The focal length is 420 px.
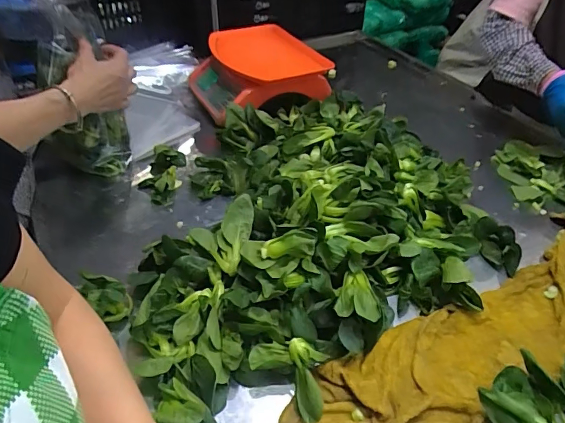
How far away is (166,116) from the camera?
102.6 cm

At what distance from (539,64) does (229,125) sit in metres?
0.639

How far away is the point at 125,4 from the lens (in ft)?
3.881

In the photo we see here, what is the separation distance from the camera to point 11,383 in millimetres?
189

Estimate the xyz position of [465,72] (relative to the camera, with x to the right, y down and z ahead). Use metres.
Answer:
(1.082, -0.824, 2.468)

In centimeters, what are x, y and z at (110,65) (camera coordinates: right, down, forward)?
(-26.8, -22.9, 65.3)

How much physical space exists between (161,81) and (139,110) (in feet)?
0.669

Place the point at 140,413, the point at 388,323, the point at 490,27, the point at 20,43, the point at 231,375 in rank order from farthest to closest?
the point at 490,27, the point at 20,43, the point at 388,323, the point at 231,375, the point at 140,413

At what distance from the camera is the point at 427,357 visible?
0.546 metres

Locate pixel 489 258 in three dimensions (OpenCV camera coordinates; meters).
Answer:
(0.344, 0.078, 0.696)

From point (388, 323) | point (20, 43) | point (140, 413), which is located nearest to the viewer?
point (140, 413)

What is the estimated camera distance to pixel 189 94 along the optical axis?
1.117m

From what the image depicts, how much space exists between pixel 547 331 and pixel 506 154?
446 millimetres

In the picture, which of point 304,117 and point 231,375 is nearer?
point 231,375

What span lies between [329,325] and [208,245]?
0.202 metres

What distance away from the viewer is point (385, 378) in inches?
20.26

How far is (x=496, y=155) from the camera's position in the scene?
0.922 metres

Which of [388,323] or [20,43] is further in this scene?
[20,43]

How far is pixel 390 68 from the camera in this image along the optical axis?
1.278 metres

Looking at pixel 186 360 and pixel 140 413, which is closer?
pixel 140 413

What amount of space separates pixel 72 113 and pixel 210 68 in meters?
0.598

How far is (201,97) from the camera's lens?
42.48 inches

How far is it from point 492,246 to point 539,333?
0.153 m
